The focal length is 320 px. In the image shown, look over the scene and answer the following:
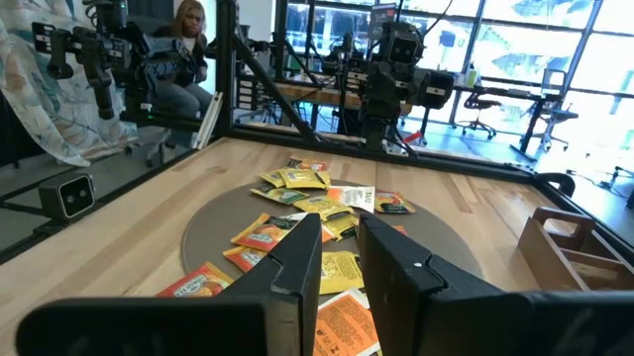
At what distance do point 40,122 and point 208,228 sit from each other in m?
2.575

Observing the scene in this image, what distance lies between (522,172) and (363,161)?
367mm

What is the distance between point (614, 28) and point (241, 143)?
5.013 meters

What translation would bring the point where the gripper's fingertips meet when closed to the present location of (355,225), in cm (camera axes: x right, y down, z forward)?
(4.4, 4.8, 33.2)

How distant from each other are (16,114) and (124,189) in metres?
2.439

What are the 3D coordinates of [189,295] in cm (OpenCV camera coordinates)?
(-11.8, 11.1, 30.2)

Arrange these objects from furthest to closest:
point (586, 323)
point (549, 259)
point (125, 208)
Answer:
point (125, 208)
point (549, 259)
point (586, 323)

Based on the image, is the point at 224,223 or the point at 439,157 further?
the point at 439,157

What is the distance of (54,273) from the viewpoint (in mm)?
311

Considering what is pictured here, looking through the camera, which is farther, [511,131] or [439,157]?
[511,131]

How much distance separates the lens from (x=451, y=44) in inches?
165.41

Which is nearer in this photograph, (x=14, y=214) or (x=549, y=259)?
(x=549, y=259)

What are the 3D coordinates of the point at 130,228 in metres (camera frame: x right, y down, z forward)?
(-0.227, 0.064, 0.394)

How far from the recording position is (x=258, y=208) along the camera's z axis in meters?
0.472

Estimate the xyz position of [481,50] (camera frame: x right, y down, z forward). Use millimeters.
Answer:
(2157, -1631, 4128)

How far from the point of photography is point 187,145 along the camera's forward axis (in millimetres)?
756

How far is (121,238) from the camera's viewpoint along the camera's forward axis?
0.374m

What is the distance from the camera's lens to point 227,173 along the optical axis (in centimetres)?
58.6

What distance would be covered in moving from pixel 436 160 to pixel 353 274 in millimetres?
482

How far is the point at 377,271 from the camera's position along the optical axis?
0.085 m

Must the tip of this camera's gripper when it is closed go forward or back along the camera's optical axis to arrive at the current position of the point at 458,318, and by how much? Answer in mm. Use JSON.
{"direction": "back", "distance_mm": 59}

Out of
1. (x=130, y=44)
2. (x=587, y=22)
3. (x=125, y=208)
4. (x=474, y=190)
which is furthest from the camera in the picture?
(x=587, y=22)

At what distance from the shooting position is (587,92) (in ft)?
12.924

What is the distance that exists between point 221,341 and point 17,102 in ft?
9.595

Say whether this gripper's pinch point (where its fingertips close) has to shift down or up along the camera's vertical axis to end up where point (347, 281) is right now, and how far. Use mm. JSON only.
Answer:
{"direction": "down", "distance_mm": 93}

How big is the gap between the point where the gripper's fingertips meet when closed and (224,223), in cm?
34.6

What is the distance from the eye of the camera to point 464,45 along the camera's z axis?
13.654ft
